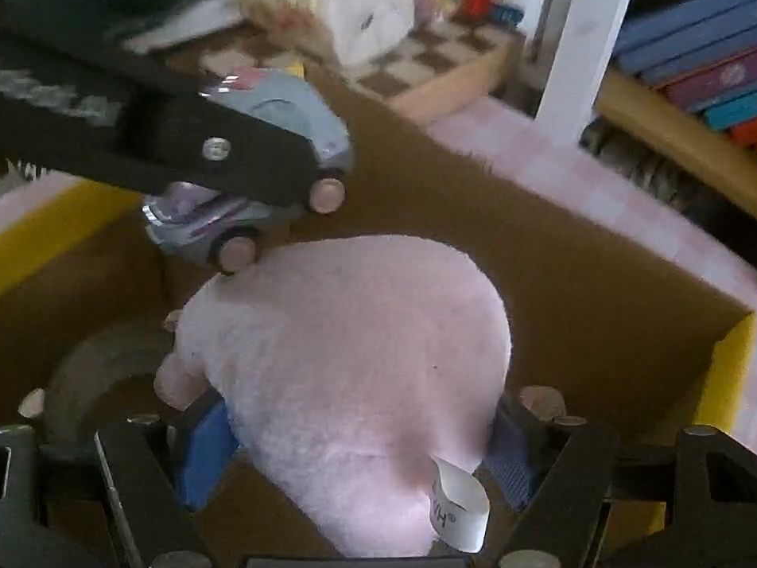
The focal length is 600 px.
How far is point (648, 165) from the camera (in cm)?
49.7
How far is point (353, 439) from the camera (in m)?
0.109
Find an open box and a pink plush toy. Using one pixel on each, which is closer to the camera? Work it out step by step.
Open box: at (724, 359), depth ≈ 19.4 cm
Pink plush toy: at (351, 359), depth ≈ 11.3 cm
Compare the depths: 11.3 < 19.4
Answer: pink plush toy
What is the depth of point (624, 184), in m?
0.443
